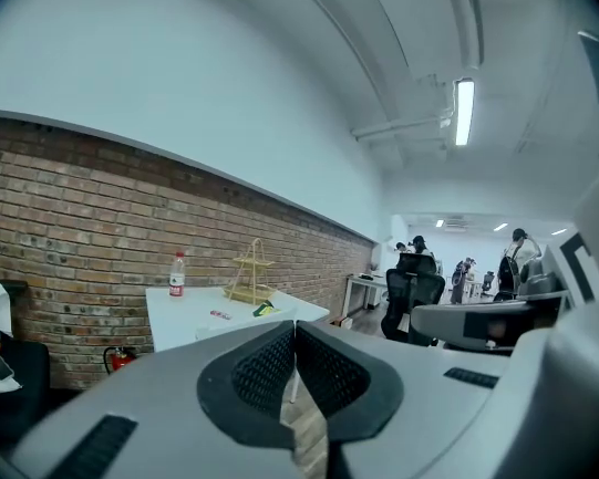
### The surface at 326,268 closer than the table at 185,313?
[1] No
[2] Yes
1

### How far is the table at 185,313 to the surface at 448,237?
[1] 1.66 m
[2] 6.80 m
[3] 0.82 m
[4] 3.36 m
2

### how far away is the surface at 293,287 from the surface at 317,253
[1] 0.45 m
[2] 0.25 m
1

